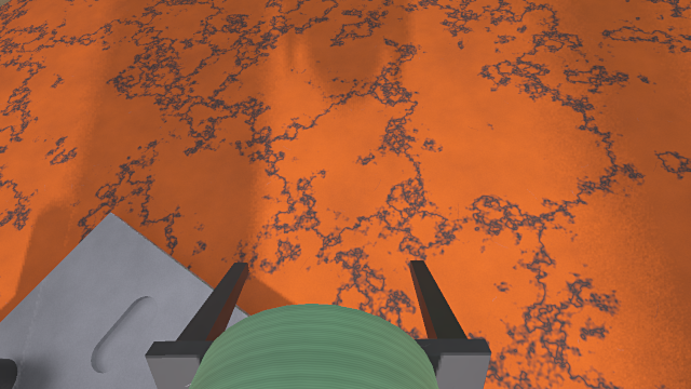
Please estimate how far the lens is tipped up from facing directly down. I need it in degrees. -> 30 deg
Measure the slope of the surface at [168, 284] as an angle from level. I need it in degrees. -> 0 deg
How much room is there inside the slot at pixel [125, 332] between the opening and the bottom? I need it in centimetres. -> 0.4 cm
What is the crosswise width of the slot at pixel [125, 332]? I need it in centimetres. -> 2.1 cm
